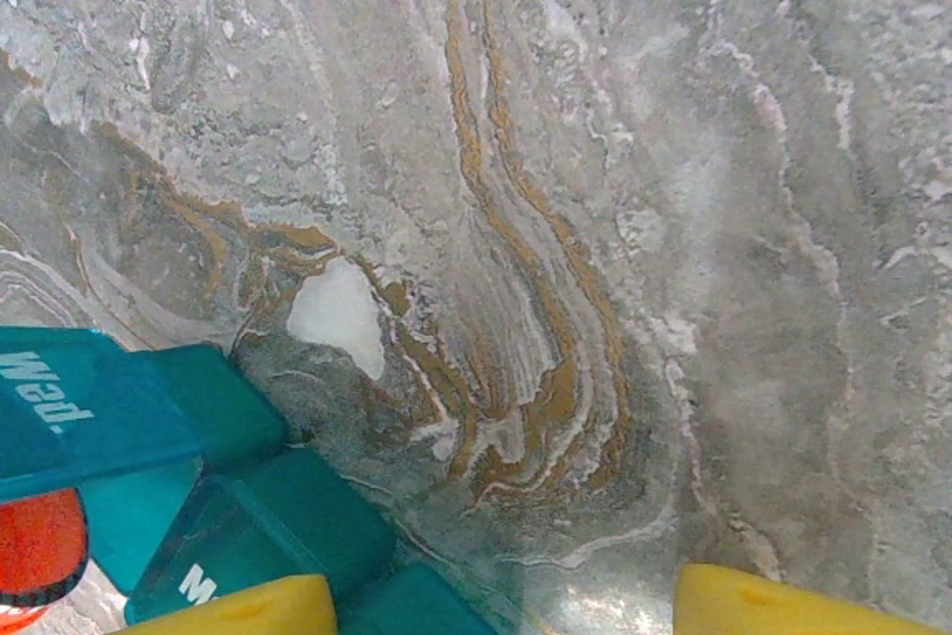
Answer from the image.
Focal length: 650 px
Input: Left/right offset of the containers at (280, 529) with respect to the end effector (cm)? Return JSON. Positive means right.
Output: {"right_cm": -3}
